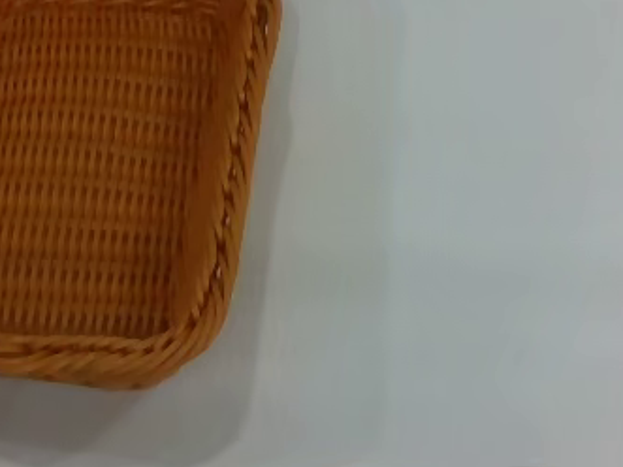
**Looking at this photo, what's the depth of point column 140, row 157?**
567 millimeters

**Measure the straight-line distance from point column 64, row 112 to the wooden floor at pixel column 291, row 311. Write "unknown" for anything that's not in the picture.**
unknown

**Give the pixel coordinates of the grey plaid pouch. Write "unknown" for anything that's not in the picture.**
unknown

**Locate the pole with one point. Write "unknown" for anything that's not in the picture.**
unknown

**depth from camera for point column 127, row 304**
519 millimeters

**Tell me how far into the scene the brown basket at pixel column 32, row 98 sits, measured from the camera. Write "unknown" for anything that's not in the picture.**
585 millimeters

